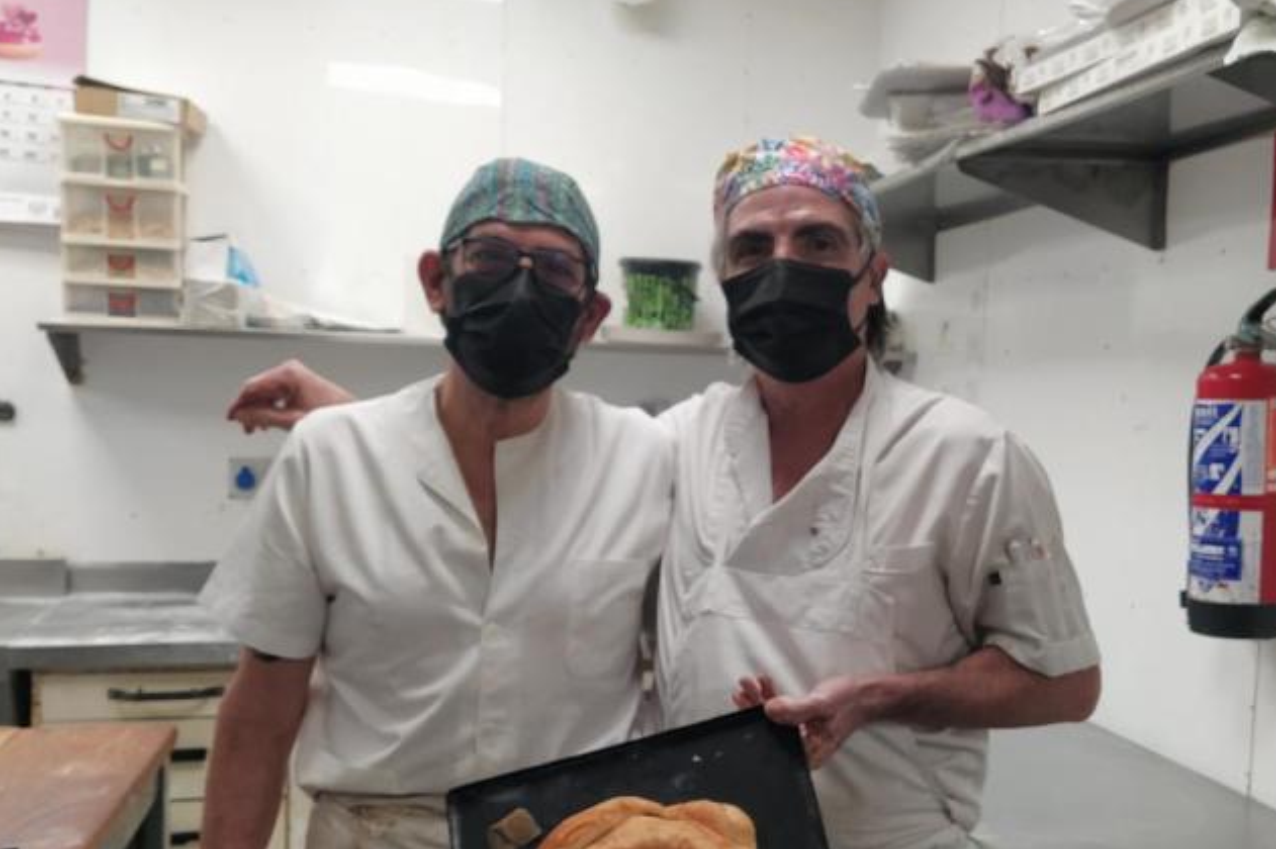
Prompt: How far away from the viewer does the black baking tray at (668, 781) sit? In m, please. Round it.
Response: 1.60 meters.

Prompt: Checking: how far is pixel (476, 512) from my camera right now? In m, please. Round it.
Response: 1.79 meters.

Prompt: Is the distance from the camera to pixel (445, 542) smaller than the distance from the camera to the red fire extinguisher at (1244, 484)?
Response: Yes.

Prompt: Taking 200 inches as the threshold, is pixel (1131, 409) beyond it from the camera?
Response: No.

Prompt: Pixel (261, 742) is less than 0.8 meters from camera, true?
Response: No.

